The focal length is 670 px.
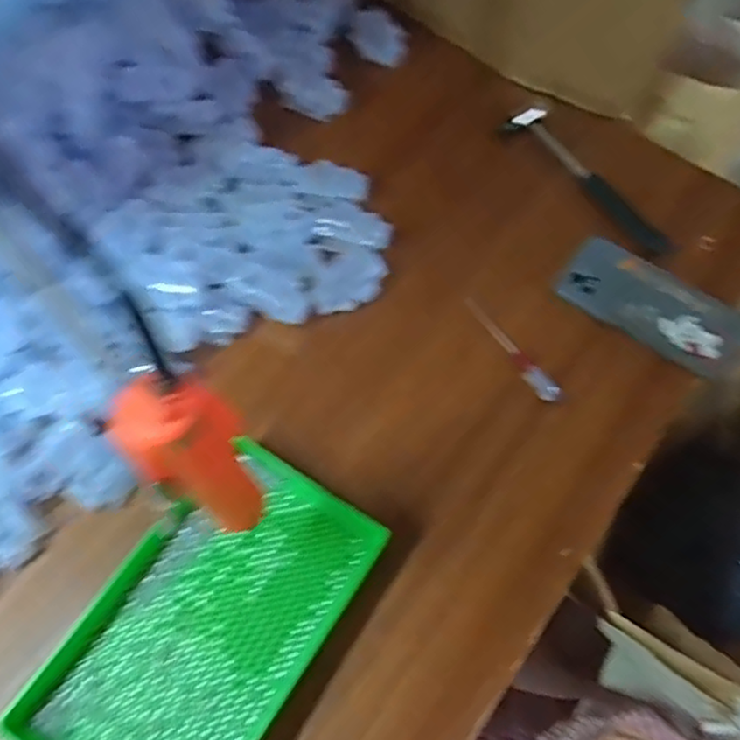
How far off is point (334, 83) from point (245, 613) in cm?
50.6

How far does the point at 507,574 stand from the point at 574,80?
0.504 m

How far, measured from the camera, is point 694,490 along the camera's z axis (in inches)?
42.60

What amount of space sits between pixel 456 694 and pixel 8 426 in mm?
381

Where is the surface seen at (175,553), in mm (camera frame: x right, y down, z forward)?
(-142, 134, 495)

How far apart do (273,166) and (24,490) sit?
1.152ft

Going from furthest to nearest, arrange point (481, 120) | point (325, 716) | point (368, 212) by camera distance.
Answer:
point (481, 120) > point (368, 212) > point (325, 716)

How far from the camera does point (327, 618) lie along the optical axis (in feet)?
1.575

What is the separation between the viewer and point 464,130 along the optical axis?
0.695 metres

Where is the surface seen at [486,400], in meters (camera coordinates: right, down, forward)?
(0.098, 0.025, 0.561)

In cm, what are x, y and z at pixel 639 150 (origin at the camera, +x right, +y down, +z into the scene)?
(26.7, -21.7, 66.5)

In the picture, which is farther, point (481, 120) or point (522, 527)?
point (481, 120)

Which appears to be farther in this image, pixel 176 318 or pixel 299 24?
pixel 299 24

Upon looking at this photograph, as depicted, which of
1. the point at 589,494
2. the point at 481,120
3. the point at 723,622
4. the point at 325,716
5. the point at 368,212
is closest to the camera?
the point at 325,716

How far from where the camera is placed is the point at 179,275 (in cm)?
55.9

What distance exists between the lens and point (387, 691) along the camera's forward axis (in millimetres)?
471

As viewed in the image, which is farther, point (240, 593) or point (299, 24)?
point (299, 24)

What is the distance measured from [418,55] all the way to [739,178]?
583 mm

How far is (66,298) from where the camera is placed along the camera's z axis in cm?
54.0

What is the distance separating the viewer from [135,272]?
1.805 feet

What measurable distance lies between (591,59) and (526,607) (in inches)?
20.73

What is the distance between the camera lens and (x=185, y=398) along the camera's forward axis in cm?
27.4

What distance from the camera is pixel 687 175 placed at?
658 mm
